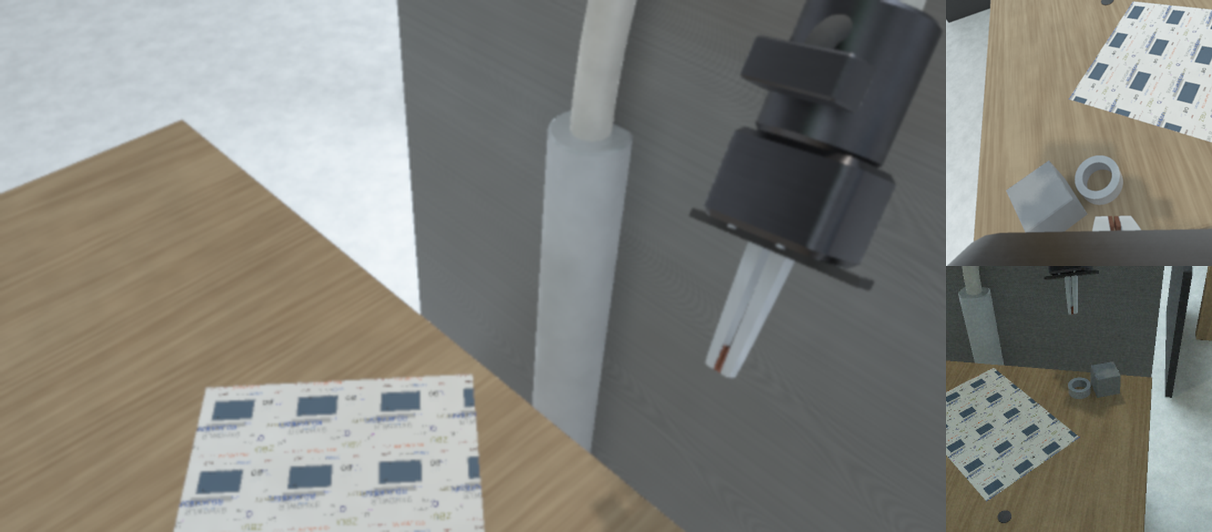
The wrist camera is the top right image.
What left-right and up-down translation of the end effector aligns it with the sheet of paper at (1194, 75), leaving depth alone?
Roughly 116 mm to the right and 116 mm up.
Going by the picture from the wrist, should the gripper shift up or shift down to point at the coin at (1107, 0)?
Up from the camera's view.
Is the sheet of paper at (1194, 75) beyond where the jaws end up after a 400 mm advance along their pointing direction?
nope
